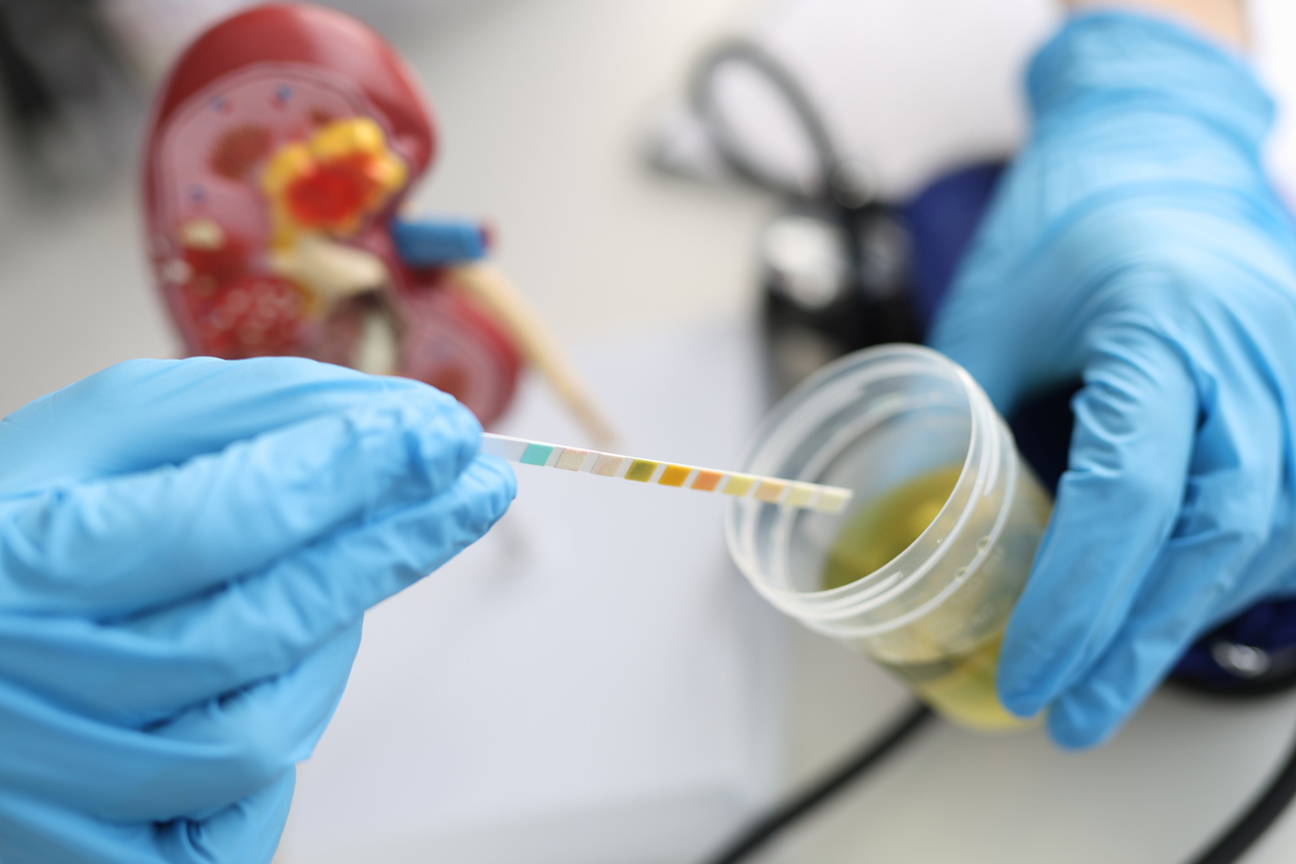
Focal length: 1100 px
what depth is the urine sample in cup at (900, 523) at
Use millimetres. about 252 millimeters
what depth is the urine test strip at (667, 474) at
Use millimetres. about 200 millimeters
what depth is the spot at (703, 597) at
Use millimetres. about 317 millimeters
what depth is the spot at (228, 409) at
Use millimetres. about 199 millimeters
